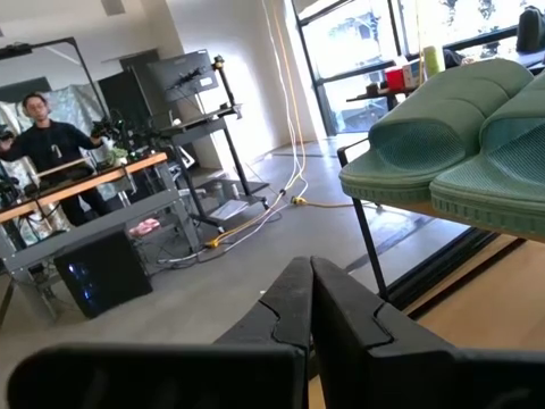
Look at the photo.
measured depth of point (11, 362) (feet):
7.4
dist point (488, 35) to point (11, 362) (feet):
13.6
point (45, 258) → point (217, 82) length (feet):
5.9
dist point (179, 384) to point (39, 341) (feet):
9.7
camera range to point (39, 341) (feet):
7.9
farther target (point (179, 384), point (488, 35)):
point (488, 35)
